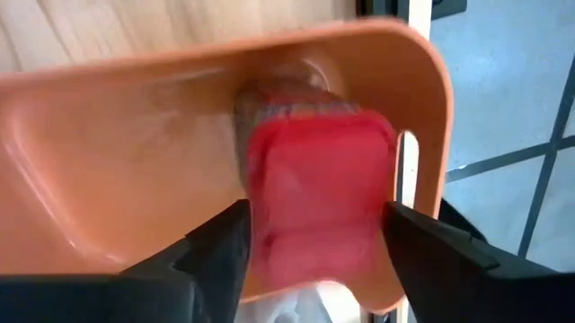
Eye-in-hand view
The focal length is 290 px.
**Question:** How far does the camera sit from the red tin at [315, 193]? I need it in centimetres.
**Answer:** Around 9.8 cm.

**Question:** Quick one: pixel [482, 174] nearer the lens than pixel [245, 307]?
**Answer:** No.

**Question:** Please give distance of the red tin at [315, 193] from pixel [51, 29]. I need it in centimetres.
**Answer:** roughly 14.5 cm

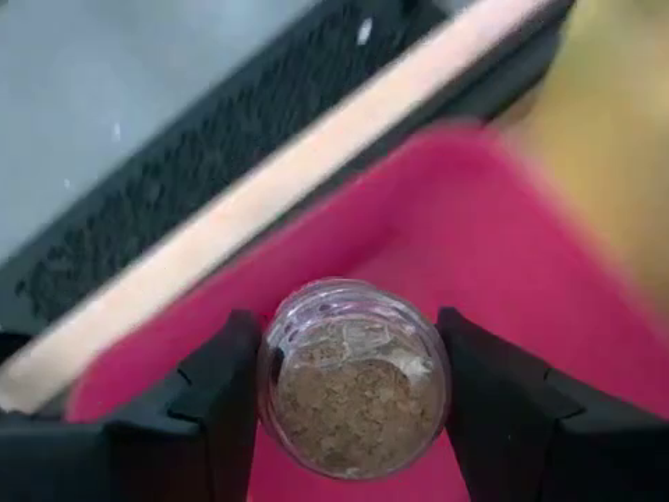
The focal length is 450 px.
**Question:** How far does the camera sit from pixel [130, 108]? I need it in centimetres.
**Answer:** Around 116.1 cm.

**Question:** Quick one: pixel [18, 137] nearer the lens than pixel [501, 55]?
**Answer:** No.

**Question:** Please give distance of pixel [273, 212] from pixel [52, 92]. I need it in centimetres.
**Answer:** roughly 131.2 cm

